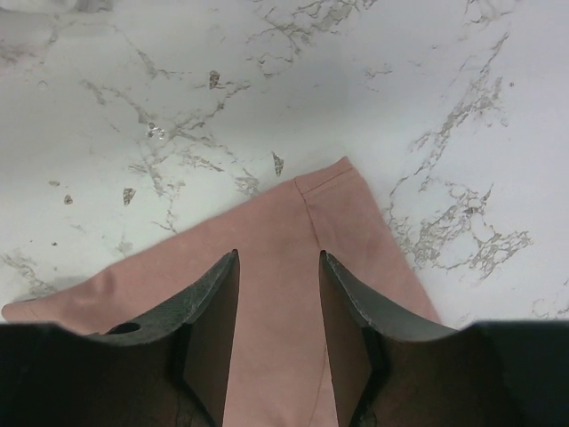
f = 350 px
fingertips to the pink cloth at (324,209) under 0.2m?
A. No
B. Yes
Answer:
B
